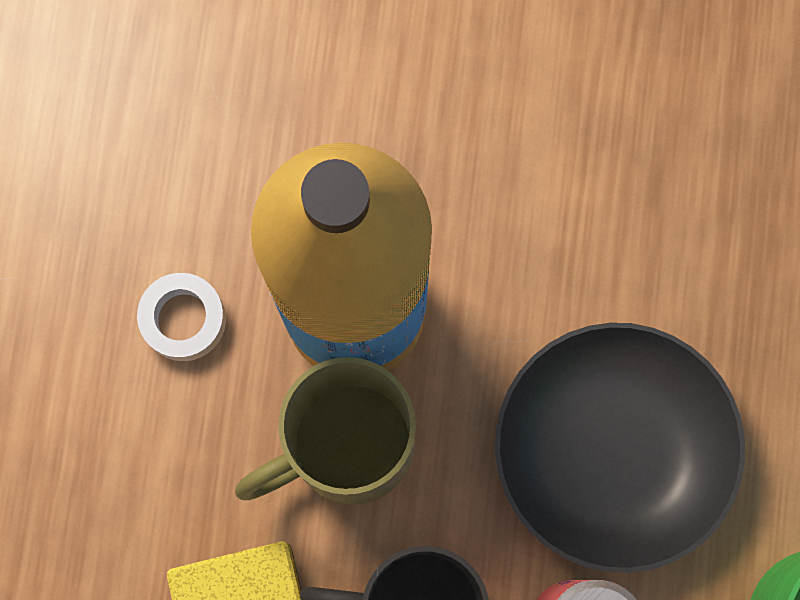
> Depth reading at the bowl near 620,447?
39.5 in.
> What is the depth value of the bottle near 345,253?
29.4 in.
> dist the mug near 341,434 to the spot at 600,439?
6.3 in.
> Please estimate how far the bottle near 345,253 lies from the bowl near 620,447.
12.7 in.
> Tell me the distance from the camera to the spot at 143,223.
40.7 in.
